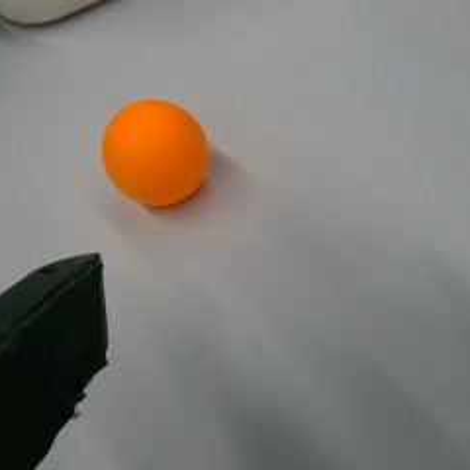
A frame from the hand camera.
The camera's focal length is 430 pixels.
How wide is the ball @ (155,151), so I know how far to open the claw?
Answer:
38 millimeters
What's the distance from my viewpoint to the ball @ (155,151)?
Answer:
147 millimeters
